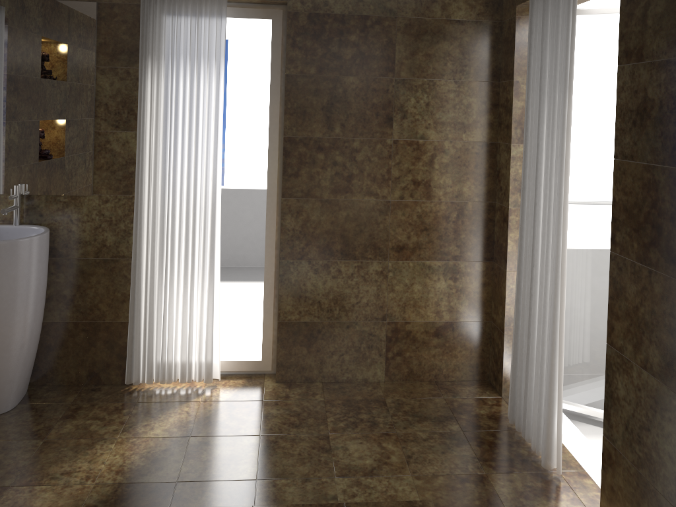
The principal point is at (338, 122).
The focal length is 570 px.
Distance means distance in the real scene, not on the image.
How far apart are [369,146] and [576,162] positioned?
1137 millimetres

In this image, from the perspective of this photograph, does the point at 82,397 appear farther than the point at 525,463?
Yes

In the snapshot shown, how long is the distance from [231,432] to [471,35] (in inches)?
97.3

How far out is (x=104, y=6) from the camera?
317 cm

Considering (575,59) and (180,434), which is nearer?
(180,434)

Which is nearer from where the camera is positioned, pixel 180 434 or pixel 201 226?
pixel 180 434

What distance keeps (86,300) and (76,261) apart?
222mm

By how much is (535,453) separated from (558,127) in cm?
154

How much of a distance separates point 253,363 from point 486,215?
5.37 feet

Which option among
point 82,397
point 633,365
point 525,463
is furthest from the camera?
point 82,397

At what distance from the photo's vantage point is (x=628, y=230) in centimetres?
209

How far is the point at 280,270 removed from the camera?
3.29 m

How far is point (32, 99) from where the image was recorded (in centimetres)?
313

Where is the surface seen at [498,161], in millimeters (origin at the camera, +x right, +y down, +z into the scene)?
(948, 232, 3380)

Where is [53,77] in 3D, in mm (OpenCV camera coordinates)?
(-1566, -246, 3143)

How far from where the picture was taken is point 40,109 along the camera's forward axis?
3139 mm

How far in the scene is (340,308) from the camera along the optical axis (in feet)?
10.9

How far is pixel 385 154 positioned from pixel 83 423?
207cm

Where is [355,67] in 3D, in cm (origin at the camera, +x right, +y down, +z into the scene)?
(10, -32, 330)

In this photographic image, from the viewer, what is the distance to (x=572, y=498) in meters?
2.37

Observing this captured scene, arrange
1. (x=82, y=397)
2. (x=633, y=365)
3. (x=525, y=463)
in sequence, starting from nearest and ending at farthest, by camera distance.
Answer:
(x=633, y=365), (x=525, y=463), (x=82, y=397)

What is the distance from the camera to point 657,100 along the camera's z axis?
6.39ft

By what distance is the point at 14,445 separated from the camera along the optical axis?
103 inches
